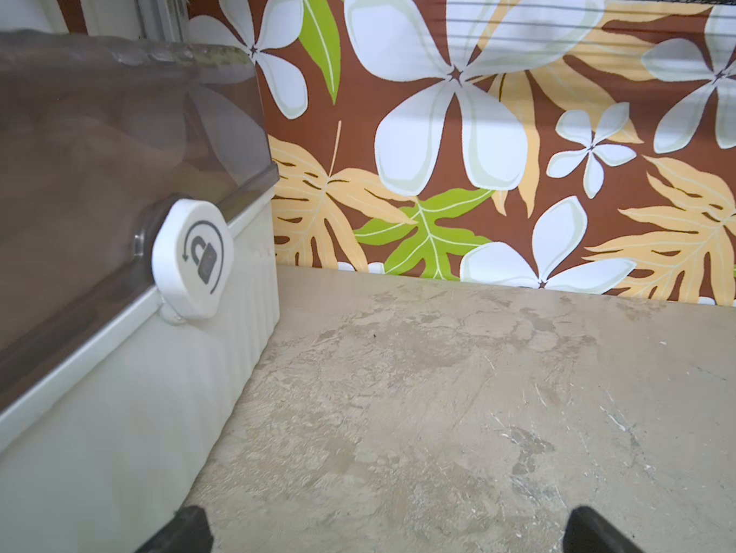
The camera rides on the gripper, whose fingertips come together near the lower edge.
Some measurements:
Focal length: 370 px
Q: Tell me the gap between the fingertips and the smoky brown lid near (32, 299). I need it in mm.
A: ~130 millimetres
